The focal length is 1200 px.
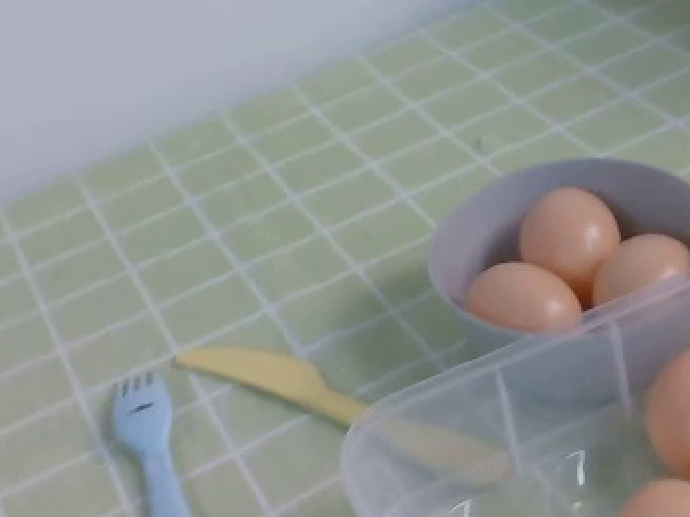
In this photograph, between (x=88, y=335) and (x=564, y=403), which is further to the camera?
(x=88, y=335)

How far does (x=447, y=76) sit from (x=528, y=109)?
72 mm

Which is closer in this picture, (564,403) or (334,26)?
(564,403)

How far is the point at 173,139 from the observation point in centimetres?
73.8

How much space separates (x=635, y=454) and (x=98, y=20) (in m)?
0.41

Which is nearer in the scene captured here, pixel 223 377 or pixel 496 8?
pixel 223 377

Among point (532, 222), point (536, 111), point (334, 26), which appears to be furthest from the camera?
point (334, 26)

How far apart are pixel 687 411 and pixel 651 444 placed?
4.4cm

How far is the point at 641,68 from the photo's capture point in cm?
67.6

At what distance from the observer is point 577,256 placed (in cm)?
50.2

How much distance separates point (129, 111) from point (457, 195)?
22.5 cm

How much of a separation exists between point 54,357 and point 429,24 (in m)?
0.34

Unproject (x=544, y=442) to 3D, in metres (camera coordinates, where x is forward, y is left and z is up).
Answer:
(0.446, -0.073, -0.068)

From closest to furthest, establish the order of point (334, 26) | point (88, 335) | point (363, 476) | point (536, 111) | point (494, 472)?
point (363, 476) → point (494, 472) → point (88, 335) → point (536, 111) → point (334, 26)

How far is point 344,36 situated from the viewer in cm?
76.3

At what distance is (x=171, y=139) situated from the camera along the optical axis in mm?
737

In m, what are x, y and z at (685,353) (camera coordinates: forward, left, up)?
(0.439, -0.124, -0.035)

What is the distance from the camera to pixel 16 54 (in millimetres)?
682

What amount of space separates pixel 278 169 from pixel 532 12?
8.12 inches

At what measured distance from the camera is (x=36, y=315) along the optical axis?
620 millimetres

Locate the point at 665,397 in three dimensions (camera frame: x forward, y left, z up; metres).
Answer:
(0.423, -0.112, -0.048)

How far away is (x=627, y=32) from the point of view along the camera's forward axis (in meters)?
0.71

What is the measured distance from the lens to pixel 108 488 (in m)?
0.51
